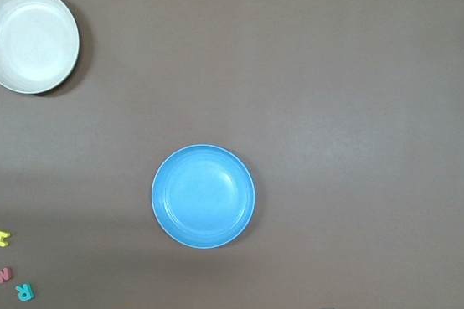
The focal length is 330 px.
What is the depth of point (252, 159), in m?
0.629
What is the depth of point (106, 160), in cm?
64.4
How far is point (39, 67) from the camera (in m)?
0.633
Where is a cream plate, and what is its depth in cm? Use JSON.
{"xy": [28, 38], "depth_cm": 63.0}
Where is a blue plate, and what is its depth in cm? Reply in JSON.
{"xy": [203, 188], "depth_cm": 63.4}
